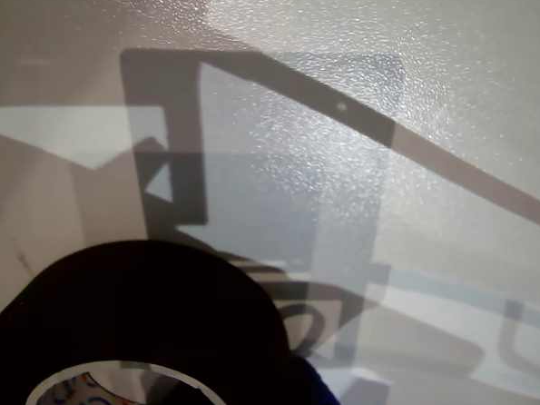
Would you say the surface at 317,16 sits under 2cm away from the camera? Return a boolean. False
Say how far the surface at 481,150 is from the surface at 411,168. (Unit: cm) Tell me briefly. The 3D distance between the surface at 481,150 and the surface at 411,168 comes to 2.4cm.
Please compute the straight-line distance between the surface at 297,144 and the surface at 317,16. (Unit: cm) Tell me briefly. The actual distance between the surface at 297,144 and the surface at 317,16 is close to 3.4cm.
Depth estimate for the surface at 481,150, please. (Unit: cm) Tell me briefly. From the lens, the surface at 481,150 is about 7.6cm away.
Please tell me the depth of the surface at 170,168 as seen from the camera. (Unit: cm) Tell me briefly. The range from the camera to the surface at 170,168 is 7.2cm.
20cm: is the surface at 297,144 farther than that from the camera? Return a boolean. False
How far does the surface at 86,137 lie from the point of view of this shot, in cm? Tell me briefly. The distance from the camera to the surface at 86,137 is 6.6cm.
